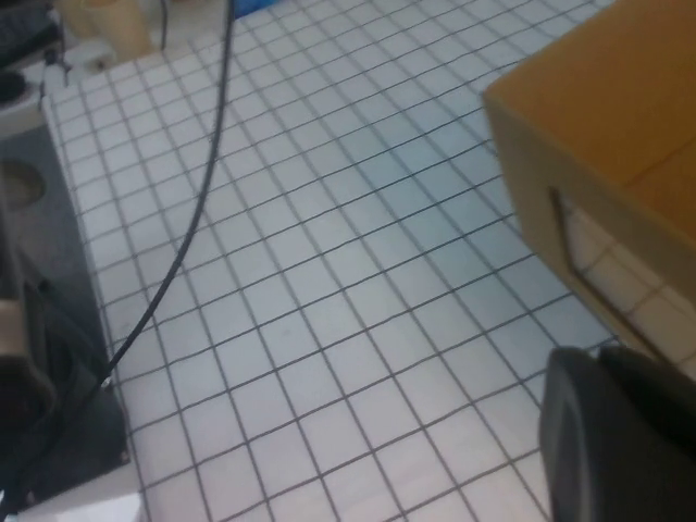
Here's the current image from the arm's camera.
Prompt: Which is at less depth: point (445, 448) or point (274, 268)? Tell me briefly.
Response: point (445, 448)

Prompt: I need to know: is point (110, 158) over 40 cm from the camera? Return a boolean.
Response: True

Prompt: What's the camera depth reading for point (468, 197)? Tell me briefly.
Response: Approximately 60 cm.

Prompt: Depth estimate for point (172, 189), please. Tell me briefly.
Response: Depth: 67 cm.

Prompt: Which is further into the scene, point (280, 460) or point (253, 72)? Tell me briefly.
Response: Point (253, 72), I'd say.

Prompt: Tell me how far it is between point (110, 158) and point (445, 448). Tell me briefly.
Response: I get 48 cm.

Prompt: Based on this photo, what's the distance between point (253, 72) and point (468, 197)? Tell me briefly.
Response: approx 33 cm

